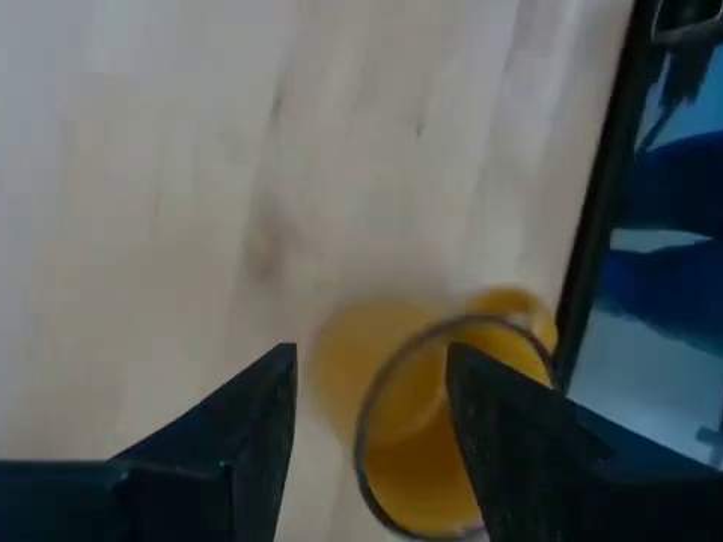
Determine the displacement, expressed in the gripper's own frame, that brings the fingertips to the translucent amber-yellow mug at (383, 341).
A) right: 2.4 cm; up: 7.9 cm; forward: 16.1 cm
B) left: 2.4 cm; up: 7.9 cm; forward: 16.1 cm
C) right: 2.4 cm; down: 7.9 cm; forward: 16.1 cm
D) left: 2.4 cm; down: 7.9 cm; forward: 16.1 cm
C)
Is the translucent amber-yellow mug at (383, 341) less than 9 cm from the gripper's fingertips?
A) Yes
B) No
B)
